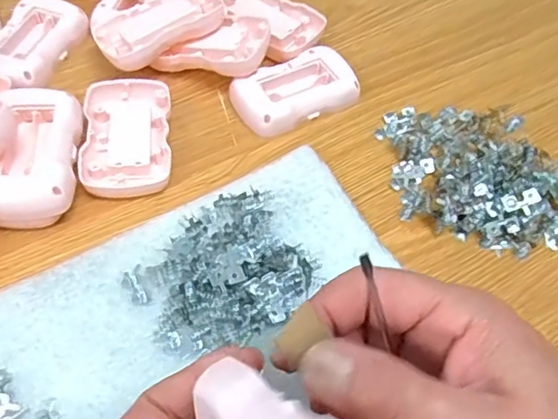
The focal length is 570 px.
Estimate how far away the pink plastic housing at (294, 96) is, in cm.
40.2
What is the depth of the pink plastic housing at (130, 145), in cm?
37.1
